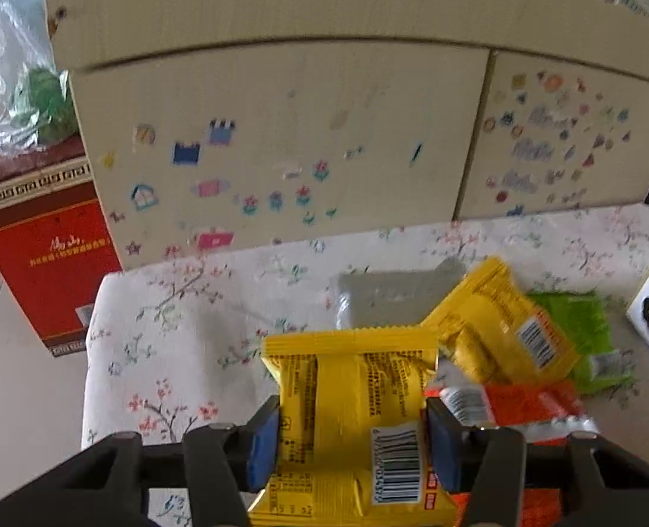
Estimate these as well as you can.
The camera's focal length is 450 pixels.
Query: At which pixel can you see a red carton, and how far away, in cm?
Result: (45, 253), 45.0 centimeters
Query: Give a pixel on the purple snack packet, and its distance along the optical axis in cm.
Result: no purple snack packet visible
Query: The yellow snack packet at (346, 378) — depth? Answer in cm.
Result: 13.2 centimeters
Query: Find a cream cupboard and give the pixel.
Result: (301, 127)
Query: Locate the table and estimate the distance from the camera (cm).
Result: (170, 331), 25.4 centimeters
